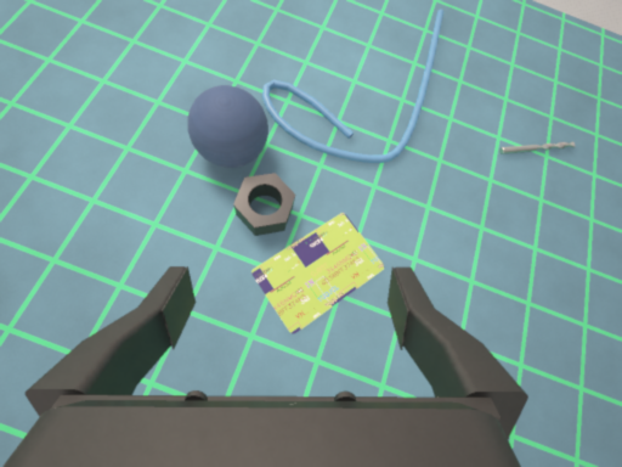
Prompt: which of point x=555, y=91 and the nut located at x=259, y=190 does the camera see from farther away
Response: point x=555, y=91

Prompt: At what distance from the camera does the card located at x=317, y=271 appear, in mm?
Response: 245

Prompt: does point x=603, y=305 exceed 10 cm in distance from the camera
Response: yes

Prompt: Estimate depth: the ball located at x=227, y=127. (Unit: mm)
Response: 215

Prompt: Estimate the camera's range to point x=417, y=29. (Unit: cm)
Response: 33.8

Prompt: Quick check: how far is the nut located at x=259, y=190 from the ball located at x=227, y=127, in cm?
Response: 5.2

